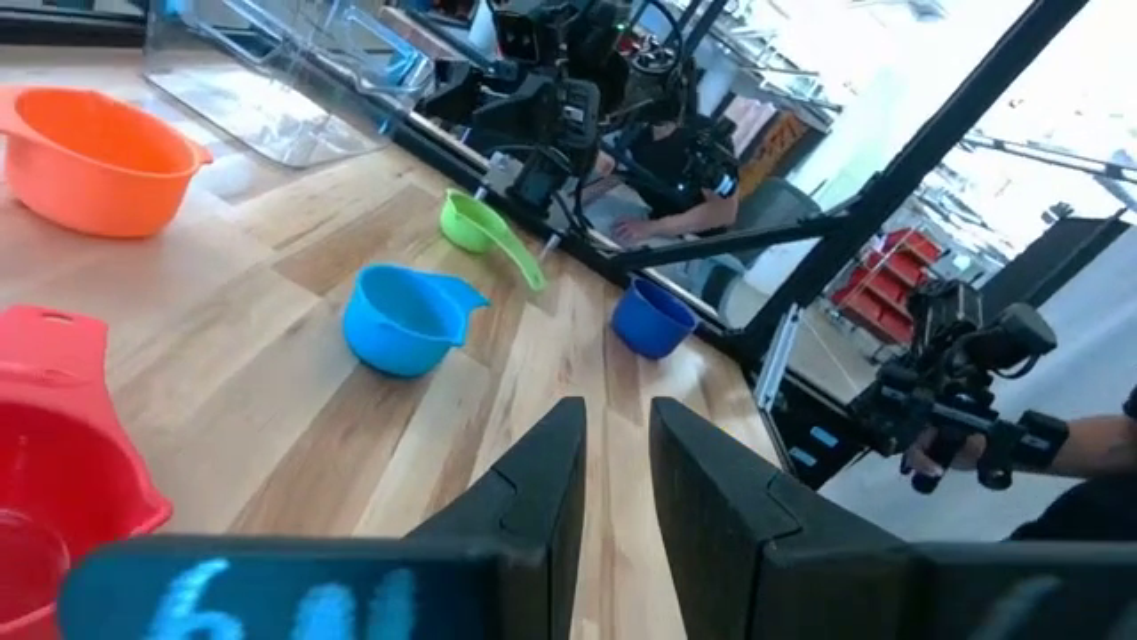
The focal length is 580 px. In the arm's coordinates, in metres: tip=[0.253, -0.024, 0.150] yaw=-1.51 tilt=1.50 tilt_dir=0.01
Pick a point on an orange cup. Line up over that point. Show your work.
Orange cup: at (119, 184)
Spot straight below the gripper: below the image
Offset right in the image ≈ -0.206 m
Offset up in the image ≈ 0.202 m
Image right, in the arm's axes = (cos(yaw), sin(yaw)) = (cos(-1.51), sin(-1.51)) = (0.061, -0.998)
Image up, in the arm's axes = (-sin(yaw), cos(yaw)) = (0.998, 0.061)
Move = offset right · image right + offset up · image up = -0.206 · (0.061, -0.998) + 0.202 · (0.998, 0.061) = (0.189, 0.218) m
Goal = tip + move = (0.253, -0.024) + (0.189, 0.218) = (0.442, 0.194) m
Length of the move = √(0.189² + 0.218²) = 0.289 m
Lined up already (within 0.02 m)? 0.289 ≥ 0.02, so no
